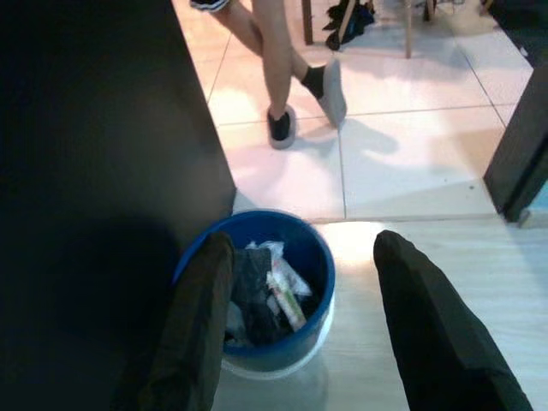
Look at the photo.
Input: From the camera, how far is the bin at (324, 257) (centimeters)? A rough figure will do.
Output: 68
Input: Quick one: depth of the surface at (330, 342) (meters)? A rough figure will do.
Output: 0.82
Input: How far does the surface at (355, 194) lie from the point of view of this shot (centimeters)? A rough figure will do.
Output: 108
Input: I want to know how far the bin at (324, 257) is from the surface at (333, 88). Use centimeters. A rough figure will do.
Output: 69
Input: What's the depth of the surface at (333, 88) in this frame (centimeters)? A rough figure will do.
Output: 116
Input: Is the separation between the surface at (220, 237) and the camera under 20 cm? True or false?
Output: True.
